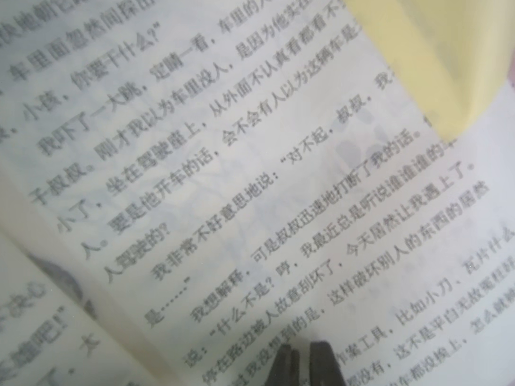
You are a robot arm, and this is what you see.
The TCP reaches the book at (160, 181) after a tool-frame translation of 4cm left, 5cm up and 1cm forward.
